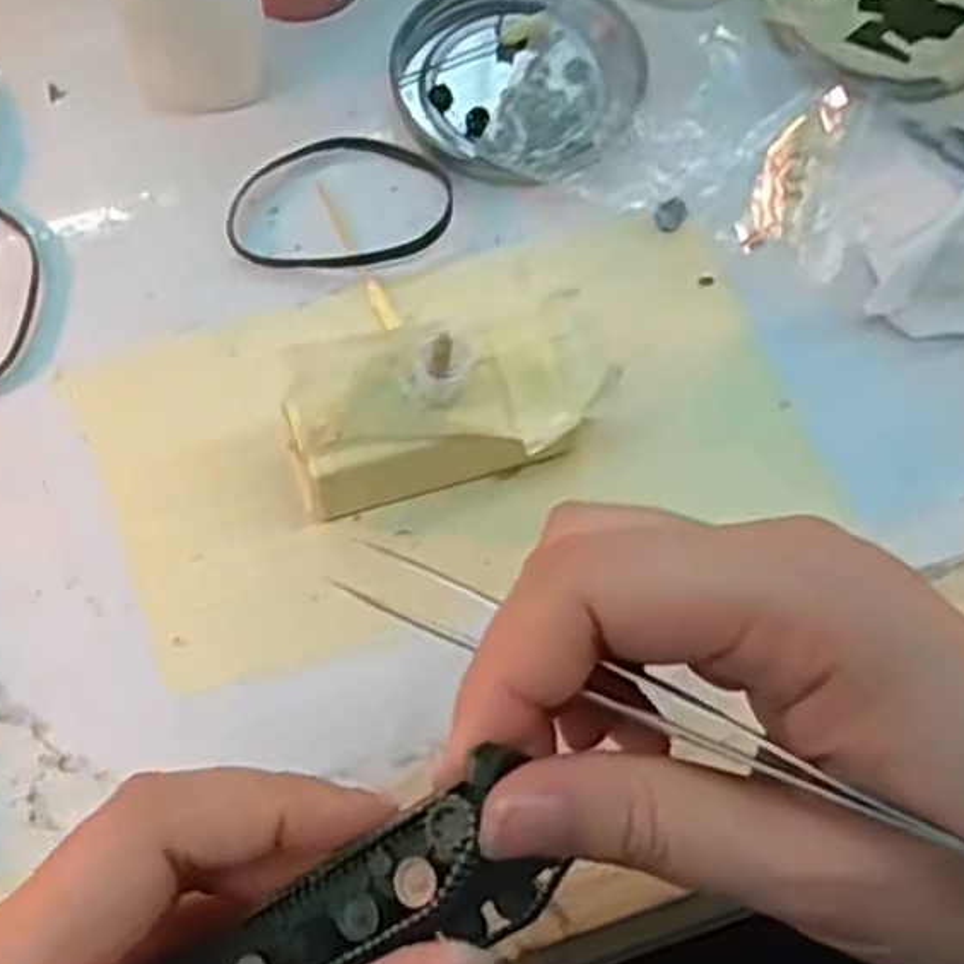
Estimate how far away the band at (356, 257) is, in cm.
33.4
